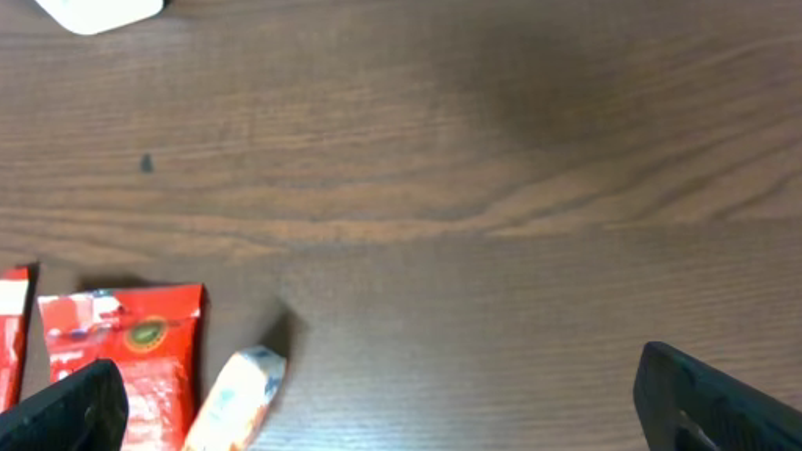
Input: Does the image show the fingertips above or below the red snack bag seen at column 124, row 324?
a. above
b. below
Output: b
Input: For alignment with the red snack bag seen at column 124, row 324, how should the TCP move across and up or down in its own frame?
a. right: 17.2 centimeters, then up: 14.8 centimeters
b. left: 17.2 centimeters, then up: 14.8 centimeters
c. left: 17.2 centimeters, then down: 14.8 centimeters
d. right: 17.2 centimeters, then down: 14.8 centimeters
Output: c
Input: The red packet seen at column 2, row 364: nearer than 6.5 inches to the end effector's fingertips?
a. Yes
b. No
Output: b
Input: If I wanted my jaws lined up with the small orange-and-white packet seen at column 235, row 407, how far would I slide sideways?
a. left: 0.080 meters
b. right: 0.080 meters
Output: a
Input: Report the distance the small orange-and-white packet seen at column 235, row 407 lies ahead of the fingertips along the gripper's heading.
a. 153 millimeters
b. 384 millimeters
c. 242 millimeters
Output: a
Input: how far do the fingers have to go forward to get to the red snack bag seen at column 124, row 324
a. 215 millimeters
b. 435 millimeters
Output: a
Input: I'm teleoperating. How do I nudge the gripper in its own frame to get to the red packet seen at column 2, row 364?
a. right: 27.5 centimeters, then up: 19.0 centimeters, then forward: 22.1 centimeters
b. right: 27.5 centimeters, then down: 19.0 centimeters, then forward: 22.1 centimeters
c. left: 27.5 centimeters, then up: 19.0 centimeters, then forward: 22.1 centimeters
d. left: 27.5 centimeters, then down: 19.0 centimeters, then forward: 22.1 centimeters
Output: d
